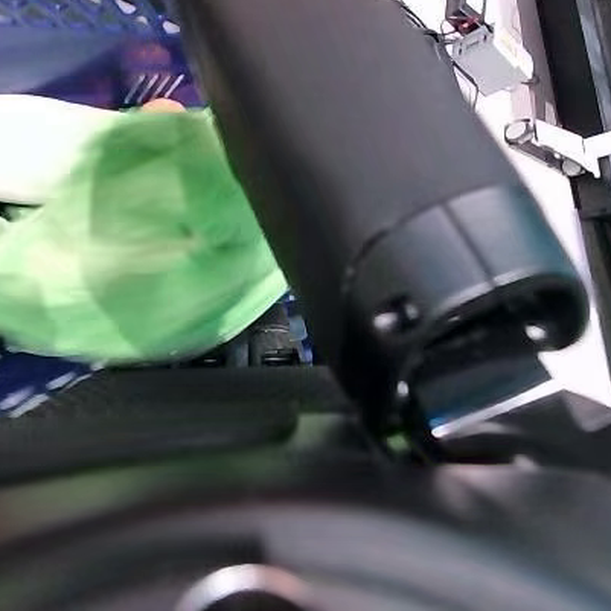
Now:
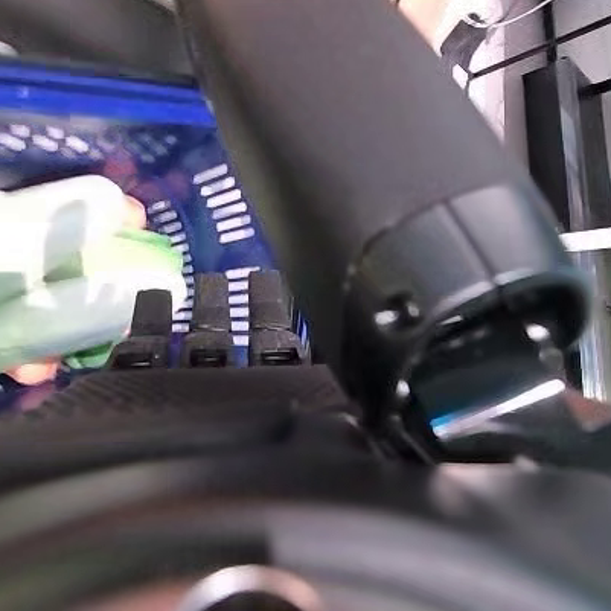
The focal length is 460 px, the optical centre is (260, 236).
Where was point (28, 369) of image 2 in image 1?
hidden
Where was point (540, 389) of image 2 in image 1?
on the gripper
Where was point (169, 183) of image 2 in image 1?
hidden
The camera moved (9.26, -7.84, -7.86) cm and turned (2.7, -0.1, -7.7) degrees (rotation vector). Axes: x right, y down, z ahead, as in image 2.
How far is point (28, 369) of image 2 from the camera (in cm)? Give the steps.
Match in image 1: hidden, so can't triangulate
Depth ~ 46.7 cm
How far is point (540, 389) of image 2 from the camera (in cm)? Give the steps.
Match in image 1: it moves with the camera, so can't triangulate
Depth ~ 5.1 cm
